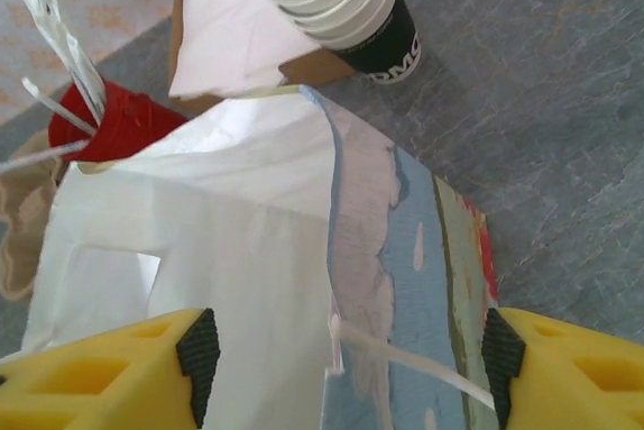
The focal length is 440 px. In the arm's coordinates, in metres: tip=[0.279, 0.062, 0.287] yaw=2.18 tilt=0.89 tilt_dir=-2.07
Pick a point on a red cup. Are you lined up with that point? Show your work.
Red cup: pixel (135, 121)
Spot straight below the gripper: (525, 310)
Gap right in the image ≈ -0.354 m
Gap up in the image ≈ 0.188 m
Image right, in the arm's axes = (cos(yaw), sin(yaw)) = (cos(2.18), sin(2.18)) = (-0.572, 0.820)
Image up, in the arm's axes = (-sin(yaw), cos(yaw)) = (-0.820, -0.572)
Move = gap right * image right + gap up * image up = -0.354 * (-0.572, 0.820) + 0.188 * (-0.820, -0.572) = (0.048, -0.398) m
Goal = tip + move = (0.279, 0.062) + (0.048, -0.398) = (0.327, -0.336) m
Length of the move = sqrt(0.048^2 + (-0.398)^2) = 0.401 m
Lined up (within 0.02 m)? 0.401 >= 0.02, so no
